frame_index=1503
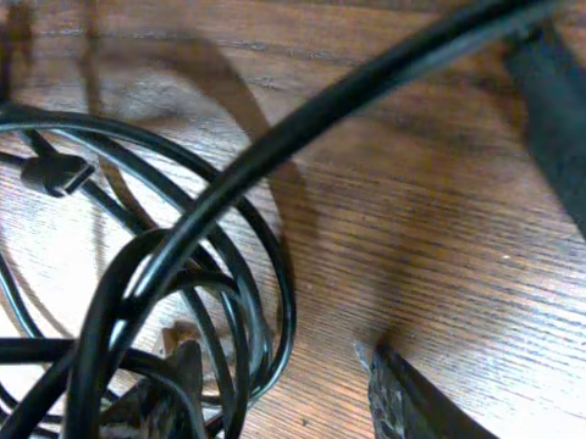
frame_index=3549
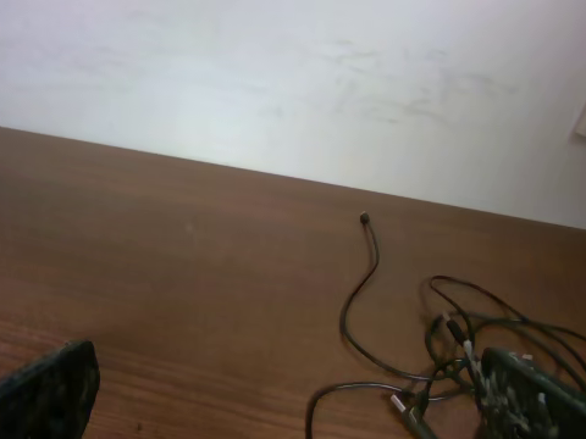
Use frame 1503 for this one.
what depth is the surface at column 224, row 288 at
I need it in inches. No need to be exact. about 4 inches
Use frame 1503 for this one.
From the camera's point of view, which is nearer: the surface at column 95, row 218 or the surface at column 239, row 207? the surface at column 239, row 207
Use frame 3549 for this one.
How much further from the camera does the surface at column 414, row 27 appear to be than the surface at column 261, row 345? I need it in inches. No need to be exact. about 8 inches
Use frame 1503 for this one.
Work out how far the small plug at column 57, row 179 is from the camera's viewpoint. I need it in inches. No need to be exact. about 4 inches
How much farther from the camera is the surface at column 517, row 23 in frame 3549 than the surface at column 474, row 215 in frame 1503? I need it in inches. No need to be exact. 17 inches
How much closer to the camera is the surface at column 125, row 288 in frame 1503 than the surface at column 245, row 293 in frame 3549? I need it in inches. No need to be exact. 12 inches
